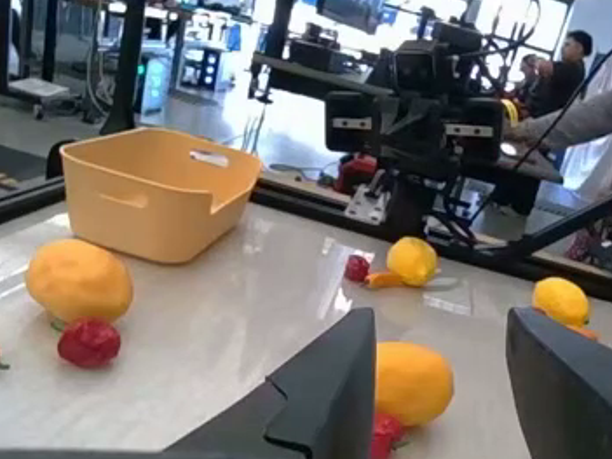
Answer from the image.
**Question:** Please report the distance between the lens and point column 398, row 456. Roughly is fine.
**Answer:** 35 cm.

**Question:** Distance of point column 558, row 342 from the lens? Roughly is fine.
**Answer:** 8 cm from the camera.

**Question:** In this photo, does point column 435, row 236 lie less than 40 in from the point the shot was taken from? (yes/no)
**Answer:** yes

